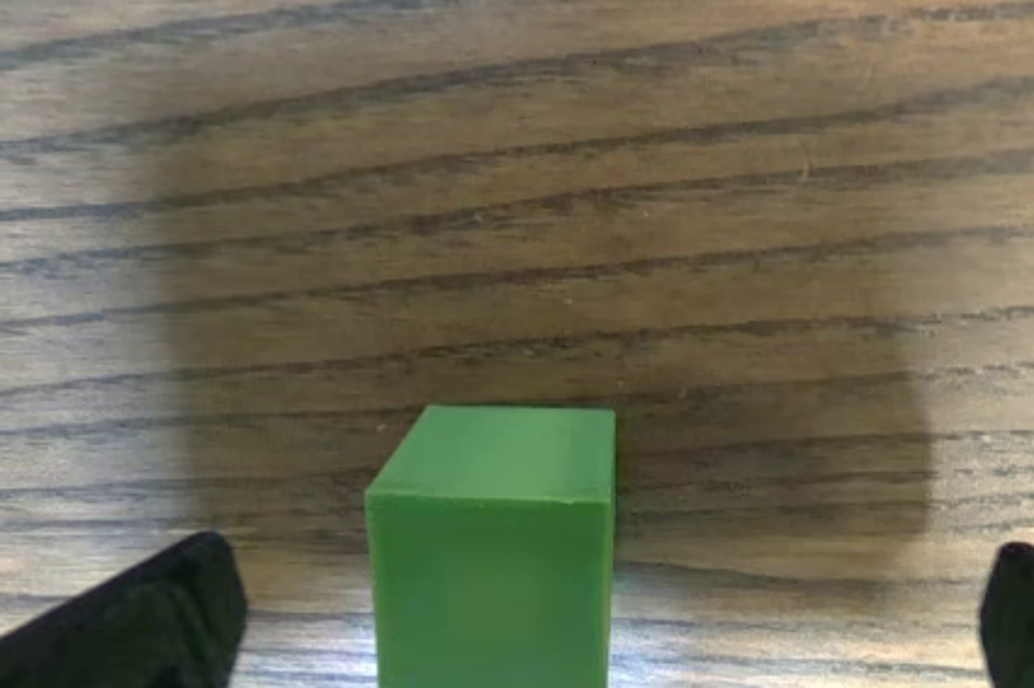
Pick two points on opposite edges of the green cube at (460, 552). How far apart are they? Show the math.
Actual size ≈ 2.6 cm
Edge pixels: (371, 549), (609, 557)
Size in pixels = sqrt((609 - 371)^2 + (557 - 549)^2) = 238 px
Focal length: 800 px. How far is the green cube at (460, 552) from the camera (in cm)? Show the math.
Distance = focal length * actual size / size in pixels = 800 * 2.6 / 238 = 8.7 cm
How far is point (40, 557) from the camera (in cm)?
12.3
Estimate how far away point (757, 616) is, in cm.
12.1
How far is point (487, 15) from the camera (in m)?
0.104
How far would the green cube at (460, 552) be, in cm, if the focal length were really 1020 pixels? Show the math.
Distance = focal length * actual size / size in pixels = 1020 * 2.6 / 238 = 11.1 cm
